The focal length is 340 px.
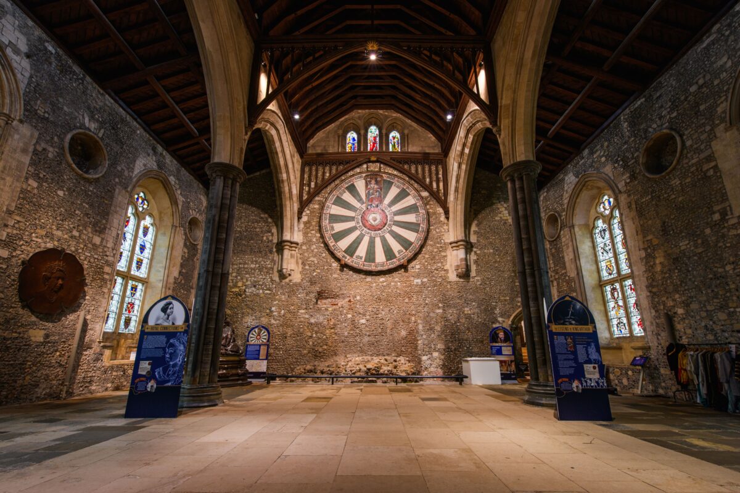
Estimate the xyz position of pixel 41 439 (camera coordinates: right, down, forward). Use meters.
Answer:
(-2.83, 1.66, 2.97)

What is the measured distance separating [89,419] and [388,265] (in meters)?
7.47

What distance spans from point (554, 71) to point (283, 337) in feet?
29.7

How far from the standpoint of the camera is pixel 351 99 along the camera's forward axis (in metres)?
11.3

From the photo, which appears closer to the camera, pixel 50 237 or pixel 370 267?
pixel 50 237

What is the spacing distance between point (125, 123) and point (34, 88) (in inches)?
76.4

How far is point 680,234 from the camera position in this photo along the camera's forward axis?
5.86 meters

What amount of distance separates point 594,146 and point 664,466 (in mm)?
7645

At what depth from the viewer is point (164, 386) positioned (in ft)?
13.4

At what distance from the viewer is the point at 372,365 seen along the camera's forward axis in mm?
9398

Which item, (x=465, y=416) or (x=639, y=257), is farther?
(x=639, y=257)

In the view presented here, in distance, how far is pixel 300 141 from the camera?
10625 millimetres

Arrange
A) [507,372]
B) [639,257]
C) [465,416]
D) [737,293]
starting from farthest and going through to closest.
[507,372] → [639,257] → [737,293] → [465,416]

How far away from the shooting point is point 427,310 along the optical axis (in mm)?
9898

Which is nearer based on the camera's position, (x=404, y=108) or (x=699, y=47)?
(x=699, y=47)

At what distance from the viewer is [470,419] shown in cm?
386

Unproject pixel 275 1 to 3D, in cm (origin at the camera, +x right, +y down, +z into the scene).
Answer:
(-193, -504, 708)

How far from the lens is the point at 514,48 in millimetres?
6047

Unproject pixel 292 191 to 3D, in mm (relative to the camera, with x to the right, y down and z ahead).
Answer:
(-2343, -1671, 10430)

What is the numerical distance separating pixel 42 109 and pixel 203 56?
2.61 metres

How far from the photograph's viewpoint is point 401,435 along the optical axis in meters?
3.10

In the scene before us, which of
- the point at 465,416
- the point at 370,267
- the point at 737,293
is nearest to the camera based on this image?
the point at 465,416

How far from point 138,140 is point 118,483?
774cm
